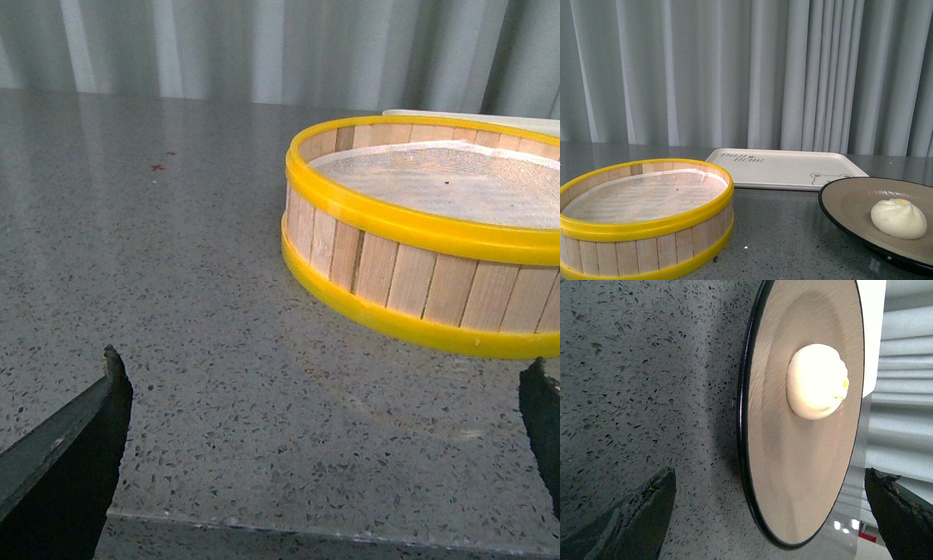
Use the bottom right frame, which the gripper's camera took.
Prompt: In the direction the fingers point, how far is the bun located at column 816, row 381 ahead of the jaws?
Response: around 7.8 cm

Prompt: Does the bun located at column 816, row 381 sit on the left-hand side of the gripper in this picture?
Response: no

